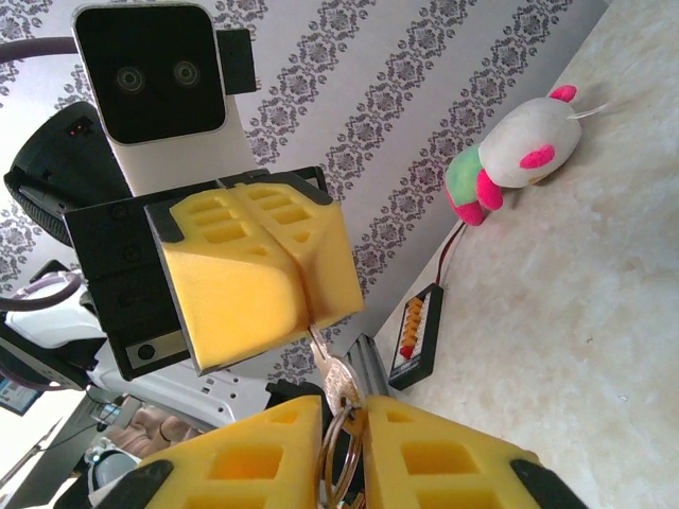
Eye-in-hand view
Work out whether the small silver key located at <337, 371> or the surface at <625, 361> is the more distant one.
the surface at <625, 361>

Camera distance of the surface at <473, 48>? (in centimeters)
about 68.8 centimeters

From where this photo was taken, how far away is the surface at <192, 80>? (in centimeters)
about 14.3 centimeters

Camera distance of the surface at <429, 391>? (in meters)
about 0.476 meters

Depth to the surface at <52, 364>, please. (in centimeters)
about 42.5 centimeters

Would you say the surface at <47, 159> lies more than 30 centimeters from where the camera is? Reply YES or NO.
NO

